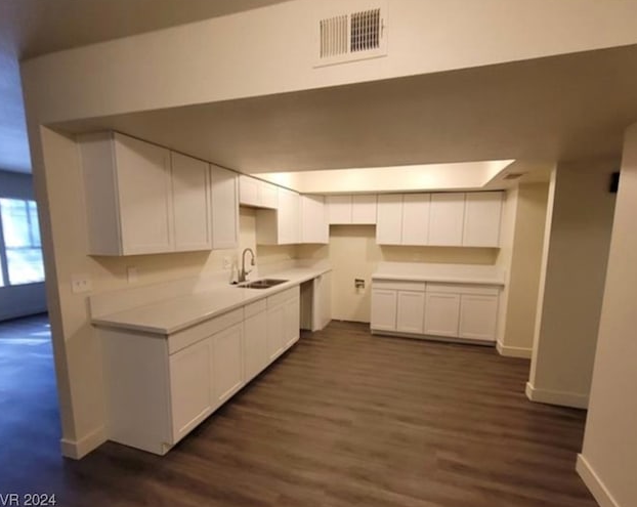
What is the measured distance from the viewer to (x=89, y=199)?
201 centimetres

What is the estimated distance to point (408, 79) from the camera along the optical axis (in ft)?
4.02

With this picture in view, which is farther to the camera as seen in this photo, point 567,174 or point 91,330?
point 567,174

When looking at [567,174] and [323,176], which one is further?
[323,176]

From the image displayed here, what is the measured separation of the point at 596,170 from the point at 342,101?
242 centimetres

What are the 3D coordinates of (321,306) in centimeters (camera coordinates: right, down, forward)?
(4, 84, 472)

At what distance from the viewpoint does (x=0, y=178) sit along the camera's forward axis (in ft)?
15.9

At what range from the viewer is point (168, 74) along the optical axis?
4.83 feet

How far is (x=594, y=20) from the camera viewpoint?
1029mm

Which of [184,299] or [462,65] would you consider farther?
[184,299]

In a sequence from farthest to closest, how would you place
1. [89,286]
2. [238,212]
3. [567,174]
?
[238,212] → [567,174] → [89,286]

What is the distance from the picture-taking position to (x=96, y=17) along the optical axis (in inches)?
53.4

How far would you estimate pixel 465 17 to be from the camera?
3.73ft

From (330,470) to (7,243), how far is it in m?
6.27

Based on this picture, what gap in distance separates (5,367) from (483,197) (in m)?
6.18

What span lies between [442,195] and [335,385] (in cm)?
300

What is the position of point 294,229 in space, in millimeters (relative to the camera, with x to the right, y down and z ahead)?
(-362, -349, 4466)

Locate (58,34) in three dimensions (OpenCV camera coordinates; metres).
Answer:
(-1.29, -1.09, 1.48)

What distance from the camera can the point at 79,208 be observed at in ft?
6.55

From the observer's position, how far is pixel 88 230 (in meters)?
2.04

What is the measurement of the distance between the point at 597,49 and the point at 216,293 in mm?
3036

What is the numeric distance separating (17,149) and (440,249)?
580cm

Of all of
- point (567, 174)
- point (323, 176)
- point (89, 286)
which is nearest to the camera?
point (89, 286)
